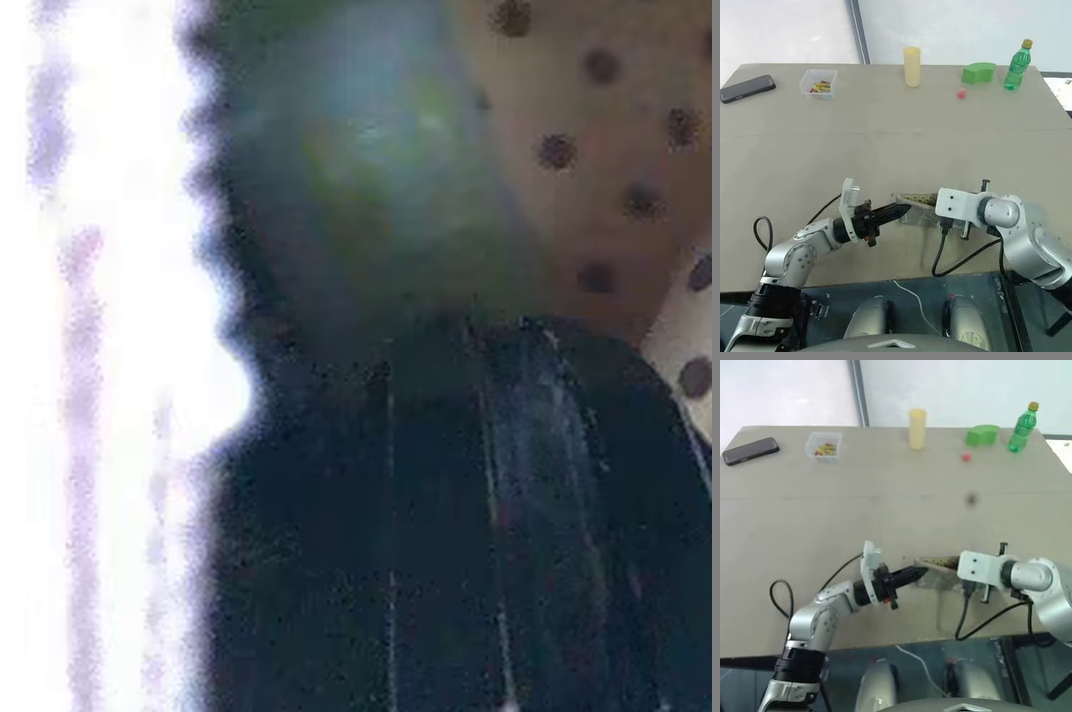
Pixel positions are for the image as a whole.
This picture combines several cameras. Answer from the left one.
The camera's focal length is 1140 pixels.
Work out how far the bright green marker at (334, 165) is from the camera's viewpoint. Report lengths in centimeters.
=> The bright green marker at (334, 165) sits about 9.5 cm away.
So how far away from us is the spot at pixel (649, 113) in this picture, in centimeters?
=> I'd say 10.0 cm.
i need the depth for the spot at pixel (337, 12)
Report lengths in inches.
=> 3.7 in.
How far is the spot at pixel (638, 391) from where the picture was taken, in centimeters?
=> The spot at pixel (638, 391) sits about 7.2 cm away.
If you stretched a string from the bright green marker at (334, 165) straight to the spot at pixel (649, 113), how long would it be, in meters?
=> Somewhere around 0.029 m.
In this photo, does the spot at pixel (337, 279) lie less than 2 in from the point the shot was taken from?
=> no
